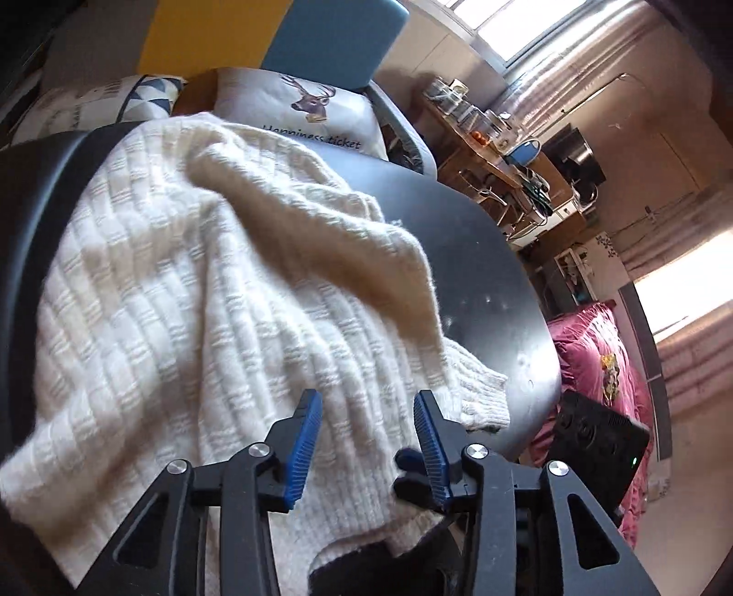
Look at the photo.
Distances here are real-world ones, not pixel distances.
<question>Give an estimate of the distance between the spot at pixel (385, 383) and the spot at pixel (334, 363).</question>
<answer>5.2 centimeters</answer>
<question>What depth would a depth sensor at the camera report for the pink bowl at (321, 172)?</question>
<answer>I don't see any pink bowl in this image.</answer>
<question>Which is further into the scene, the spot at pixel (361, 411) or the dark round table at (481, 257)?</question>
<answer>the dark round table at (481, 257)</answer>
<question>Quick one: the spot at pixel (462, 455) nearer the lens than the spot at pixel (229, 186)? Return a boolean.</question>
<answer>true</answer>
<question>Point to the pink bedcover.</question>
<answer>(600, 367)</answer>
